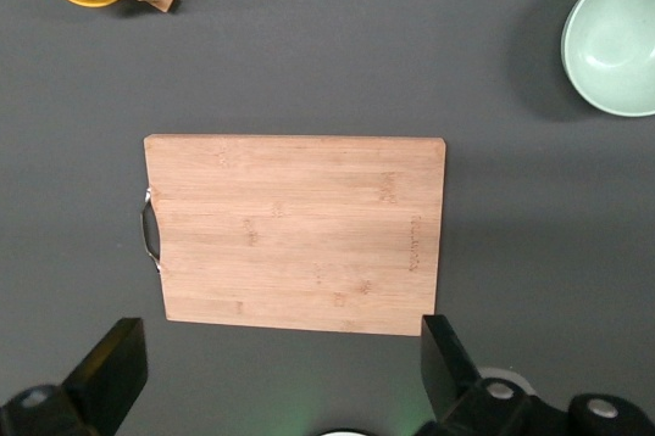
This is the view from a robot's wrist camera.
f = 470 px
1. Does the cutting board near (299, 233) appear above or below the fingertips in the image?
Above
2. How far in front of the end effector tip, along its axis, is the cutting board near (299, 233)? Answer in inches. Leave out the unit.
14.6
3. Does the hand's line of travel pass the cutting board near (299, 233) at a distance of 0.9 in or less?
No
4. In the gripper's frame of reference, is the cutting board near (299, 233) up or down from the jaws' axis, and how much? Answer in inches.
down: 1.7
